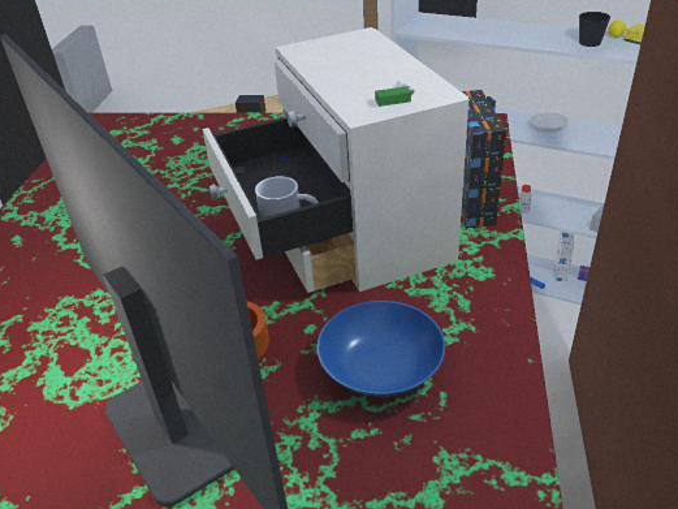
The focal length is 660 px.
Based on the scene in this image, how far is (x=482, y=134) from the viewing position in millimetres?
1148

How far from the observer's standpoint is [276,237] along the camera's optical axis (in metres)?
1.039

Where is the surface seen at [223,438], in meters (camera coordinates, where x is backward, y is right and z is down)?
(-0.722, -0.127, 0.202)

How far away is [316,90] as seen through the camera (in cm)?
106.1

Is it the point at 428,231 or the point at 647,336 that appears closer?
the point at 428,231

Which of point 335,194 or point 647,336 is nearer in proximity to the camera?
point 335,194

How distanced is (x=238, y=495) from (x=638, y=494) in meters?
0.957

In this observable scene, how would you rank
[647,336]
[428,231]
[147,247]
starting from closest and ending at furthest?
1. [147,247]
2. [428,231]
3. [647,336]

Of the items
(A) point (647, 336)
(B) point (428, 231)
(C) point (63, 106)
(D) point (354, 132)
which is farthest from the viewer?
(A) point (647, 336)

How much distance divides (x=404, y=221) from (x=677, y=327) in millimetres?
557

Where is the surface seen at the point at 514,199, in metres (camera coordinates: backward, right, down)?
(-1.336, 0.354, -0.110)

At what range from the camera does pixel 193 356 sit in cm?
67.1

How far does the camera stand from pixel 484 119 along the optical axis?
1183 millimetres

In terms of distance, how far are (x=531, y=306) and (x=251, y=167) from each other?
1.891 ft

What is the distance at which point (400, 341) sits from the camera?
40.82 inches

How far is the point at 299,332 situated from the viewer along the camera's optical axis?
107.5 cm

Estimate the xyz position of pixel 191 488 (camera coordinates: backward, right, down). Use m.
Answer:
(-0.848, -0.190, 0.303)

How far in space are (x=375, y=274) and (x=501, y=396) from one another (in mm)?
304

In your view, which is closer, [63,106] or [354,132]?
[63,106]

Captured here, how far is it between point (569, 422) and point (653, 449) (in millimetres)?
655

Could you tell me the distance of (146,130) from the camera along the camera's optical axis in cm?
167.8

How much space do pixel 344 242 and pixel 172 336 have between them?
55.7 centimetres

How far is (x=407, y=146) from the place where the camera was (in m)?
1.008
